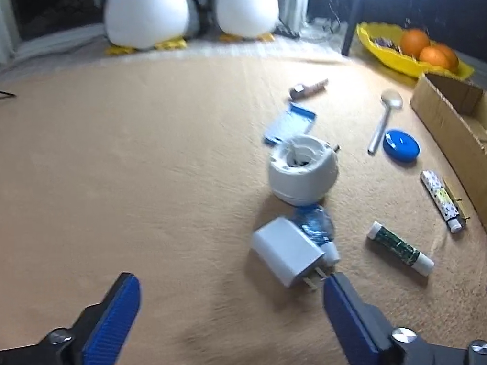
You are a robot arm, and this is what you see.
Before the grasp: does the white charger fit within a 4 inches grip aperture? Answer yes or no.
yes
